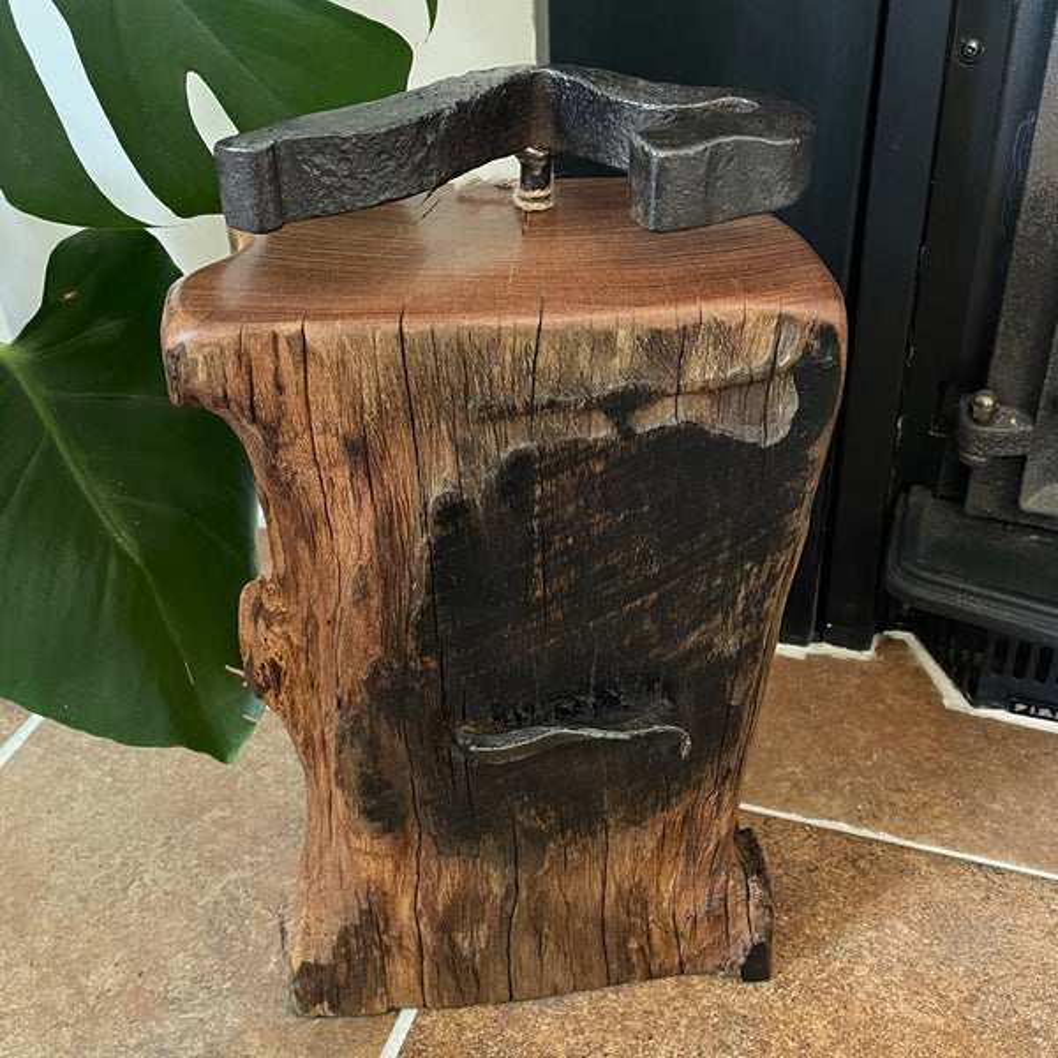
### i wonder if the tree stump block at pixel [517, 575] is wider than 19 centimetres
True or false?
True

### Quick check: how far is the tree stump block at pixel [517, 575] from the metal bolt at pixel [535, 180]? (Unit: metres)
0.200

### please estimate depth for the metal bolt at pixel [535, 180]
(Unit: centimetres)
92.3

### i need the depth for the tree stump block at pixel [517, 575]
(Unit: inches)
35.1

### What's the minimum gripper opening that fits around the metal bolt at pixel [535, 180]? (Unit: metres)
0.018

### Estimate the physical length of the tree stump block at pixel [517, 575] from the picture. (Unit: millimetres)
394

